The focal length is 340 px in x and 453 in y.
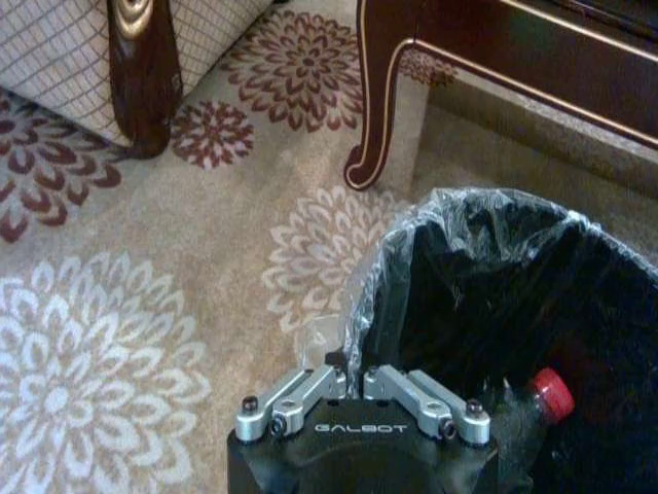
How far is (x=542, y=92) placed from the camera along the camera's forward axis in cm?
61.3

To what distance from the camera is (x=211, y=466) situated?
498 millimetres

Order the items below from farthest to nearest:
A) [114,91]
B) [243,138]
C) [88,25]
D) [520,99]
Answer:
[520,99] > [243,138] > [114,91] > [88,25]

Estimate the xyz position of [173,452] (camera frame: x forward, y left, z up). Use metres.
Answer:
(0.499, 0.246, -0.235)

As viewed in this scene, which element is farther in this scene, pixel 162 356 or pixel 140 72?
pixel 140 72

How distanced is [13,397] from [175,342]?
22.7 centimetres

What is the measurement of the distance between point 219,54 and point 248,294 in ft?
1.990

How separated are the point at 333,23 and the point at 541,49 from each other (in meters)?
0.871

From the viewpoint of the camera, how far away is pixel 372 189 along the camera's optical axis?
86.9 centimetres

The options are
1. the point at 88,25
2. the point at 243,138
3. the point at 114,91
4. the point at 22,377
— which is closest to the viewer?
the point at 22,377

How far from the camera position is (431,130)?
104.4cm

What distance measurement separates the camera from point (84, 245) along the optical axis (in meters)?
0.648

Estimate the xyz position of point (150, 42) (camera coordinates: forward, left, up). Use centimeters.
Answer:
(67.0, 37.5, 31.2)

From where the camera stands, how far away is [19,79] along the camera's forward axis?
685 millimetres

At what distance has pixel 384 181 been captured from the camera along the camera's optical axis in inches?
35.11

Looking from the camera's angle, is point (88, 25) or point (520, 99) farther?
point (520, 99)

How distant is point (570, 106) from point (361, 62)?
401 mm

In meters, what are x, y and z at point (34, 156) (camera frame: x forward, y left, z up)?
(0.732, 0.670, 0.150)

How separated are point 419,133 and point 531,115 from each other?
491 mm

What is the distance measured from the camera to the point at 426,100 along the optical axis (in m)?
1.122

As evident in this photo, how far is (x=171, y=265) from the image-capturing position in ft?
2.167

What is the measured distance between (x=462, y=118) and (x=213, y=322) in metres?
0.920

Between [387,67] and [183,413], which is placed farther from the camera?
[387,67]
